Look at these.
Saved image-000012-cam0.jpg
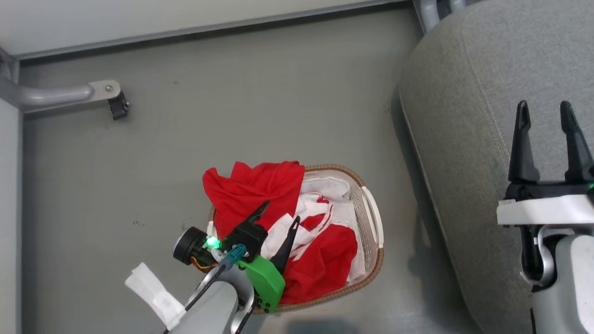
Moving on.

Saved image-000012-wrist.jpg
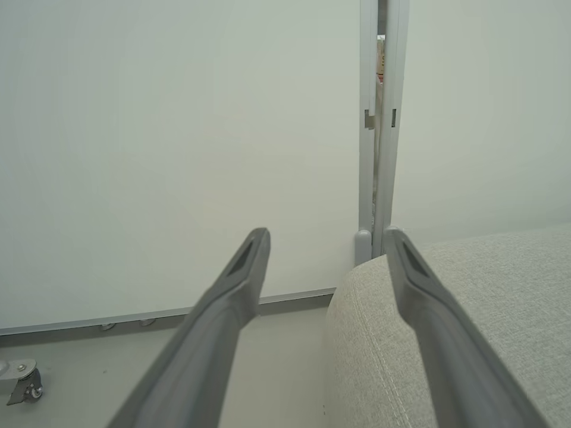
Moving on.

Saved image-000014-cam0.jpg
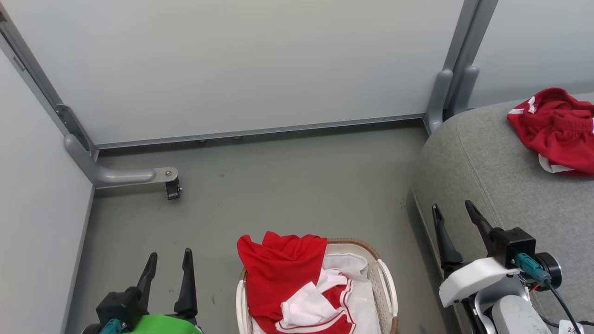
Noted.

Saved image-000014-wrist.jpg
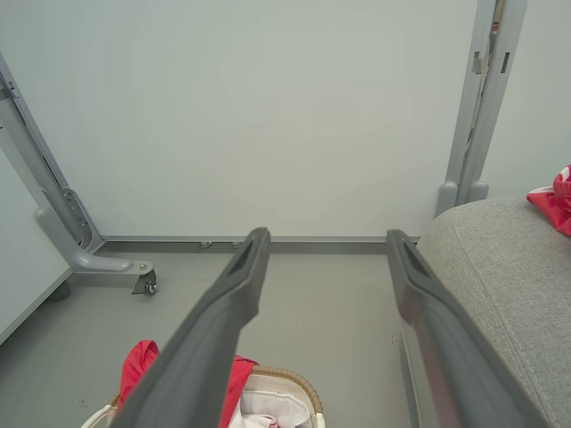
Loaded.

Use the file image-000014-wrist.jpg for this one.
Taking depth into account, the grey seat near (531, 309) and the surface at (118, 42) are 80.3 cm apart.
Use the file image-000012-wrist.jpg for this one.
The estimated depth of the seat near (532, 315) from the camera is 23.4 cm.
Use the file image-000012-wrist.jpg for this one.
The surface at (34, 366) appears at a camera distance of 63.3 cm.
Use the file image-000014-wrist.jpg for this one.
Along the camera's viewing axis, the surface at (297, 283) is 76.7 cm out.
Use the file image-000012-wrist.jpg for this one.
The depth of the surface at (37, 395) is 62.9 cm.
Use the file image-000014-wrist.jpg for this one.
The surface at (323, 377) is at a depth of 54.1 cm.
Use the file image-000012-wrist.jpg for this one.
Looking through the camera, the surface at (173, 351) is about 6.6 cm away.
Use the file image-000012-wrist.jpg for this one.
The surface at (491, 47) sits 51.8 cm from the camera.
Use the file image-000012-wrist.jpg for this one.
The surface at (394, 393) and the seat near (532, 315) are 14.8 cm apart.
